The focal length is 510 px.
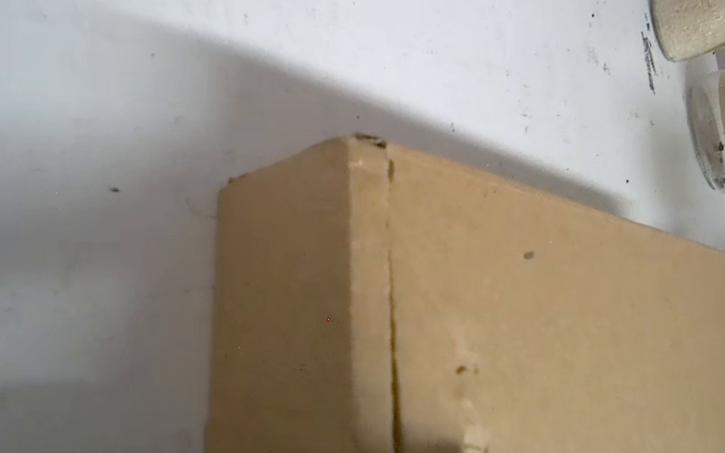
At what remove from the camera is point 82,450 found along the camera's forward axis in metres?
0.096

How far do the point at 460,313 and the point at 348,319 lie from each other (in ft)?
0.100

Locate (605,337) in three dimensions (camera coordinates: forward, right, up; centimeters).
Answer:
(15.2, 6.9, -2.9)

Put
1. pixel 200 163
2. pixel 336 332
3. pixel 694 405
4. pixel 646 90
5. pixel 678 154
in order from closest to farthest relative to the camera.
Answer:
1. pixel 336 332
2. pixel 200 163
3. pixel 694 405
4. pixel 646 90
5. pixel 678 154

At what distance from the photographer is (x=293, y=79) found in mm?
142

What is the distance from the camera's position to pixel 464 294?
0.111 metres

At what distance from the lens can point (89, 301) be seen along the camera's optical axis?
0.099m

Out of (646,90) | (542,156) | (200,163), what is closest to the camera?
(200,163)

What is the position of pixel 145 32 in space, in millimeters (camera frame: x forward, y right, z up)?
(112, -50, 42)

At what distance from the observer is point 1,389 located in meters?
0.088

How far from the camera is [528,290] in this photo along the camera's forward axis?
0.421 feet

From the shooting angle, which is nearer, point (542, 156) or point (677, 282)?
point (677, 282)

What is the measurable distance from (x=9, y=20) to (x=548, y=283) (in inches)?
5.24

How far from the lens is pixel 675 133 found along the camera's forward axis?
1.447 feet

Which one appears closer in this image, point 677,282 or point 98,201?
point 98,201

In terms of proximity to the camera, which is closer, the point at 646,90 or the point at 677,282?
the point at 677,282

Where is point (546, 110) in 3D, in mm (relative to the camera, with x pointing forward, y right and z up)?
(261, 92, 56)

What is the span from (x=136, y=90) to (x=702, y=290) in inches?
8.91

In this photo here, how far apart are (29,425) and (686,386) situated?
201 millimetres

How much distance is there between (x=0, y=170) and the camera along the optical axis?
8.9 cm

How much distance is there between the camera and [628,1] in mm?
399

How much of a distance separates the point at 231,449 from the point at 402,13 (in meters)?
0.145
